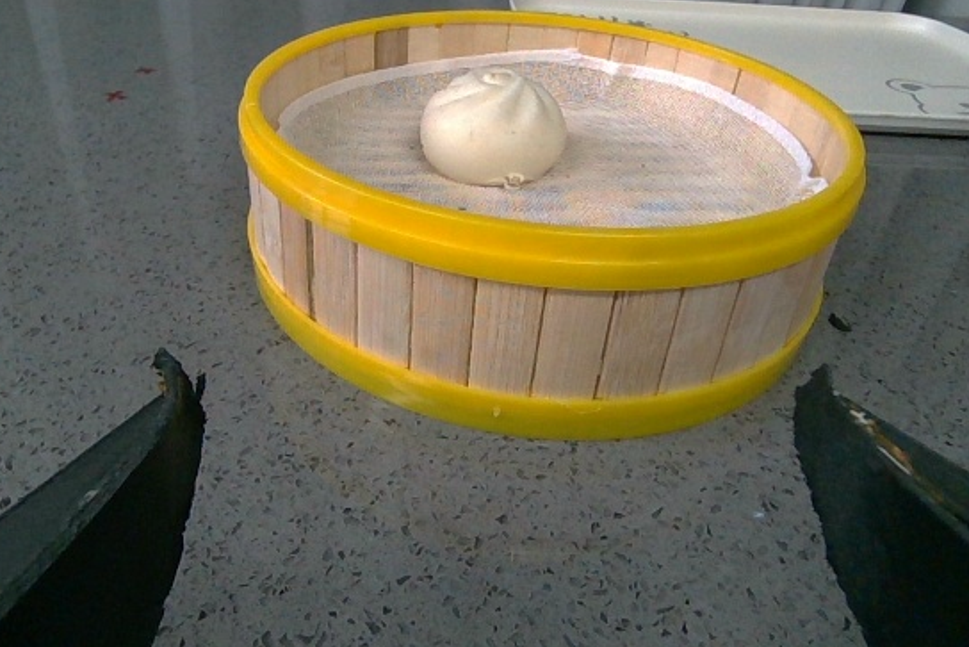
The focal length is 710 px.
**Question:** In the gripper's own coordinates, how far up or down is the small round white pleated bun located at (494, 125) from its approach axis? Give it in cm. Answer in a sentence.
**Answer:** The TCP, moving up or down in the gripper's frame to center on the small round white pleated bun located at (494, 125), needs to go 2.2 centimetres down.

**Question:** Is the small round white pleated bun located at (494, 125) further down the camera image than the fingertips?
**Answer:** No.

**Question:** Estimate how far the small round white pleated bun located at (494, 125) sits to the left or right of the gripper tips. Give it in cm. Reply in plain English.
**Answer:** Roughly 1.6 centimetres right for the small round white pleated bun located at (494, 125).

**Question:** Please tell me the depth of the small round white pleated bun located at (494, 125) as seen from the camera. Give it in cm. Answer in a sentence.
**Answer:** It's 27.0 centimetres away.

